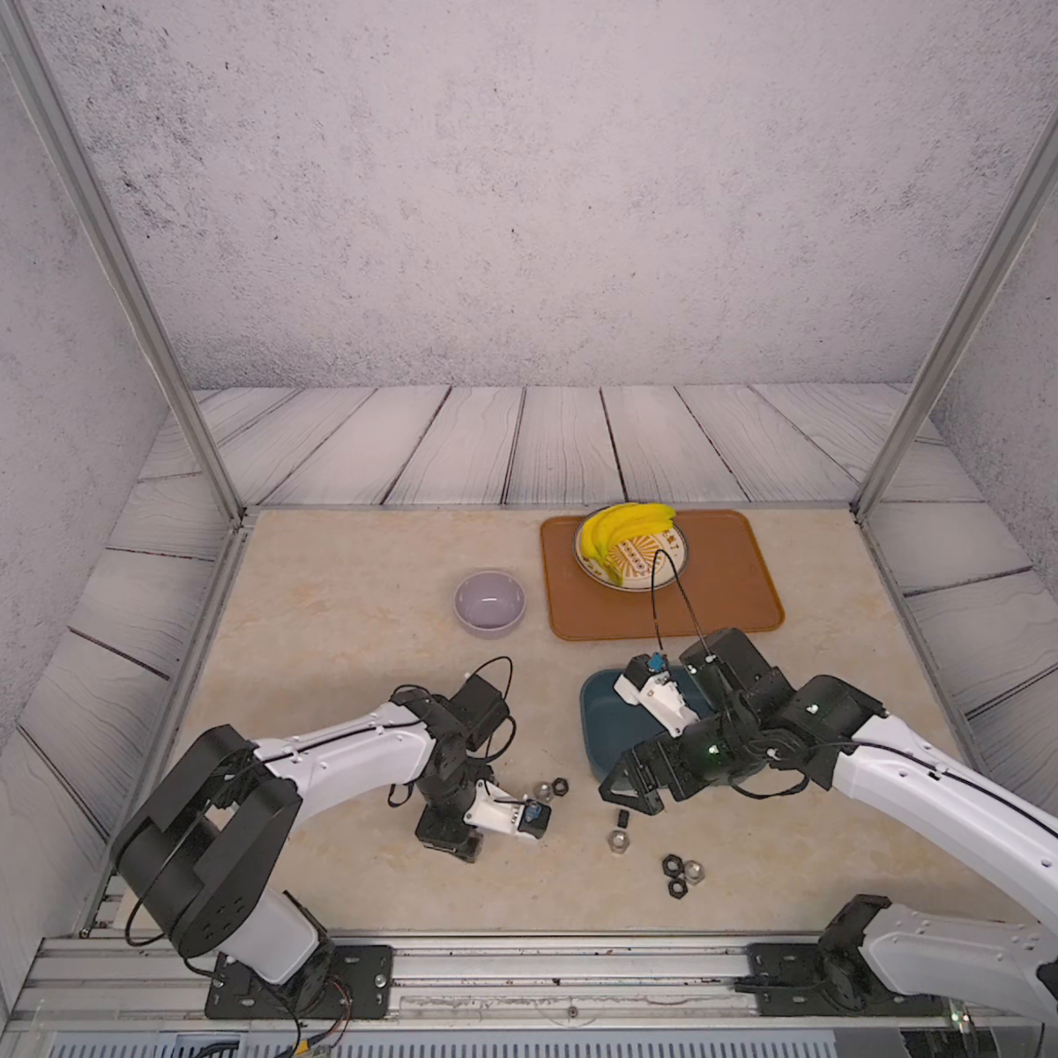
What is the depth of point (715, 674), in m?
0.62
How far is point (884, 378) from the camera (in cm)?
106.9
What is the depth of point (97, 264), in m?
0.89
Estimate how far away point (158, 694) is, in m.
1.02
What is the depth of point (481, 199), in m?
0.87
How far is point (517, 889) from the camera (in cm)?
81.4
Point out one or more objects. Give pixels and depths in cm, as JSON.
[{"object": "yellow banana bunch", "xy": [602, 529], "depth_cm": 111.7}, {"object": "brown rectangular mat", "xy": [728, 570], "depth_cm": 112.2}]
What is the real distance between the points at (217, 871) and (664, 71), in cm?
91.0
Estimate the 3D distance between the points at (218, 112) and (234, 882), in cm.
83.7
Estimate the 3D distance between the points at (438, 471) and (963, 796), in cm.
92.2
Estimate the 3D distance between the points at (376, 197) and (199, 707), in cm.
75.3
